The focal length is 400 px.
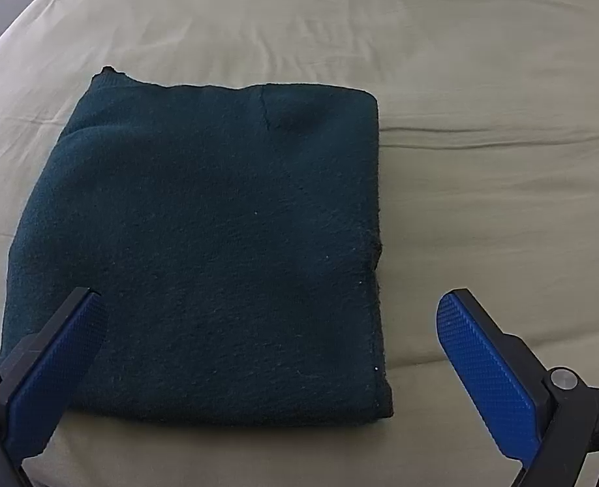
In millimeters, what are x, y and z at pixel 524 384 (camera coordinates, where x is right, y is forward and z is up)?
(45, 70, -30)

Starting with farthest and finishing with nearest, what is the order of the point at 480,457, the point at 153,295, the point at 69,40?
the point at 69,40, the point at 153,295, the point at 480,457

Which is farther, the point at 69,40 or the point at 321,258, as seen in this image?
the point at 69,40

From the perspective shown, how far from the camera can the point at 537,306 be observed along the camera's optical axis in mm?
211

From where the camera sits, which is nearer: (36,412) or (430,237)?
(36,412)

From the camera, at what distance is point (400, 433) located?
7.27 inches

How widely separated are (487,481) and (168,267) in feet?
0.69

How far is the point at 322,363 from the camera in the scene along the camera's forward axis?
0.628 feet

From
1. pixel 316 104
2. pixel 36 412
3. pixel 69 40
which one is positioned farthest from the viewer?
pixel 69 40

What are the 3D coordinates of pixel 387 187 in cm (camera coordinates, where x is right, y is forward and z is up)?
(5.9, 26.5, 3.7)

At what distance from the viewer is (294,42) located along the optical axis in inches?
14.55

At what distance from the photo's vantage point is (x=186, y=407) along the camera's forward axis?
0.19m

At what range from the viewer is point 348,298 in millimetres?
208

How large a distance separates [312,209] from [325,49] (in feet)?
0.67

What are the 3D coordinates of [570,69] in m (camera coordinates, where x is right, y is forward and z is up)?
(0.289, 0.324, 0.165)

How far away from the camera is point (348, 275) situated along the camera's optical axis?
21.4cm

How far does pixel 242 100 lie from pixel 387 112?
114mm

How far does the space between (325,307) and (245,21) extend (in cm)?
34.6

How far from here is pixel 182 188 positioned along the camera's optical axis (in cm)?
24.8

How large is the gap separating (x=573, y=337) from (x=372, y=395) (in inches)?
5.09

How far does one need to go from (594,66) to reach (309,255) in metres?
0.39

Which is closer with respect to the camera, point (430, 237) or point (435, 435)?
point (435, 435)

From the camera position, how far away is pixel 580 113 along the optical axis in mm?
293
